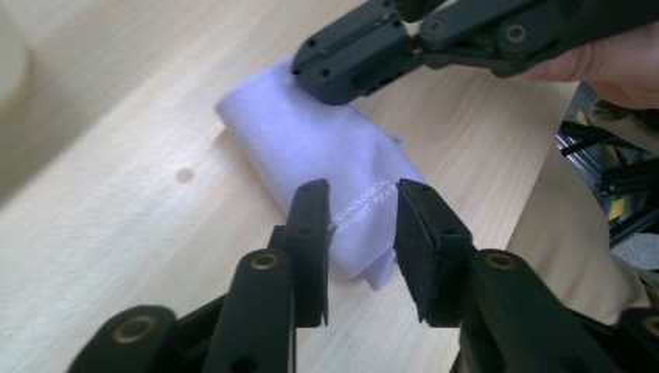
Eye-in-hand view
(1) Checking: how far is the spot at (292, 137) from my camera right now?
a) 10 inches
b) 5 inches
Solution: b
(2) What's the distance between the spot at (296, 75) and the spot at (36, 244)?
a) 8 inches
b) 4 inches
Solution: b
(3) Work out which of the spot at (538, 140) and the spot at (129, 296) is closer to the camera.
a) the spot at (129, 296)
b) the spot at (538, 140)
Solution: a
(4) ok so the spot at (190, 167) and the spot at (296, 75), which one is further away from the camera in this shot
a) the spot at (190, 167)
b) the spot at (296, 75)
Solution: a
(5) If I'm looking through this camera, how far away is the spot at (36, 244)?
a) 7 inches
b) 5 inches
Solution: b
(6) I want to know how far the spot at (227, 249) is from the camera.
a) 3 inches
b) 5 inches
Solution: b
